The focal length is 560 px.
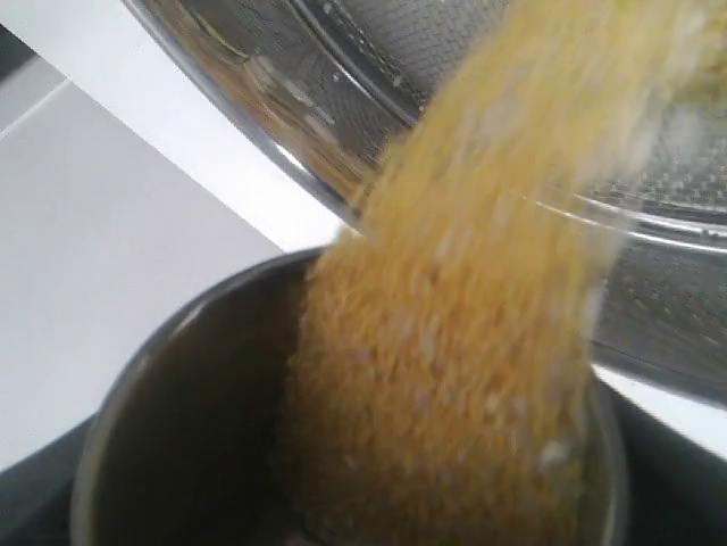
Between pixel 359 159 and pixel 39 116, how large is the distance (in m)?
0.871

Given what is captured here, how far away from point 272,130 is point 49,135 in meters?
0.840

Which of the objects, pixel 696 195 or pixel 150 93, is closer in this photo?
pixel 696 195

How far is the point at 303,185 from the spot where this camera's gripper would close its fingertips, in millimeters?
75

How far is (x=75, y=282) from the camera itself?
0.819 meters

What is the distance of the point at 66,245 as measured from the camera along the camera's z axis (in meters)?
0.831

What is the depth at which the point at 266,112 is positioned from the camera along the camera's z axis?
165mm

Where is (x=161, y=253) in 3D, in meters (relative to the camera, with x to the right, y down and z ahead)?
(-0.297, 0.009, 0.836)

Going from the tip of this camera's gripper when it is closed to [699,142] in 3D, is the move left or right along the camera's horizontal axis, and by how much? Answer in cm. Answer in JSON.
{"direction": "right", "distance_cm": 7.5}

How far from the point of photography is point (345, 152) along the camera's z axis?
173 mm

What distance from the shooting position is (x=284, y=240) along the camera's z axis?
42.1cm

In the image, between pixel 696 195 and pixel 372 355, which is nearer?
pixel 372 355

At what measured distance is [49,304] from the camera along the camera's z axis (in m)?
0.812

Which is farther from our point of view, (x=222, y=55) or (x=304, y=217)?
(x=304, y=217)

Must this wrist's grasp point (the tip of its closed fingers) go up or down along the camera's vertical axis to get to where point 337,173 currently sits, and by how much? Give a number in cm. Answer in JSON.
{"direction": "up", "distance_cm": 5.5}

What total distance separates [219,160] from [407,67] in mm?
230

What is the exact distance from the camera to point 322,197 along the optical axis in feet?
0.563

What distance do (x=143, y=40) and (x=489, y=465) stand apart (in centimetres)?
29.3

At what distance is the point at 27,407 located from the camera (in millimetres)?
779

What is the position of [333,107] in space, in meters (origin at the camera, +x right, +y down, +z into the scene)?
(-0.009, -0.043, 0.173)

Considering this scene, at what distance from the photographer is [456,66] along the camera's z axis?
0.157 metres

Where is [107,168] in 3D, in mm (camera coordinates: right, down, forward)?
(-388, -119, 859)

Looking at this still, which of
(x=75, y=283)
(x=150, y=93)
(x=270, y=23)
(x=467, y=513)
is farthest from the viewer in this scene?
(x=75, y=283)

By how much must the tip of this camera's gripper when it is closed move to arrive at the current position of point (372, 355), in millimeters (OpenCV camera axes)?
(0, -15, -35)

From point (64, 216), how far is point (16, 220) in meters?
0.068

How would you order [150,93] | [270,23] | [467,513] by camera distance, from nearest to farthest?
[467,513] < [270,23] < [150,93]

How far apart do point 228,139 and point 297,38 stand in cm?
17.3
